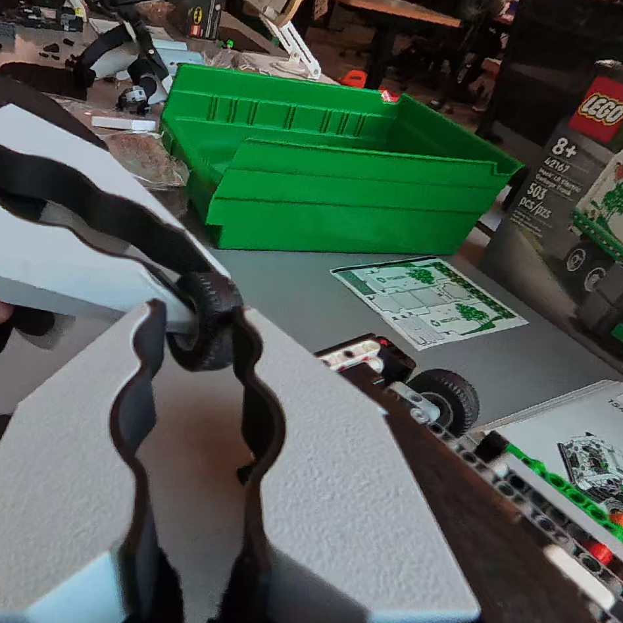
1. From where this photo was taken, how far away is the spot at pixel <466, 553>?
73 mm
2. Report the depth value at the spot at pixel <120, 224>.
170 mm
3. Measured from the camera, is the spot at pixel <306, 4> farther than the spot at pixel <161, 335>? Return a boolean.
true
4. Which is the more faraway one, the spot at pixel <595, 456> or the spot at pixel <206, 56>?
the spot at pixel <206, 56>
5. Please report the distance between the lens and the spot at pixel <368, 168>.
478 mm
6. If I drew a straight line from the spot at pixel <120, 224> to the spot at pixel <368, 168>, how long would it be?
336 mm
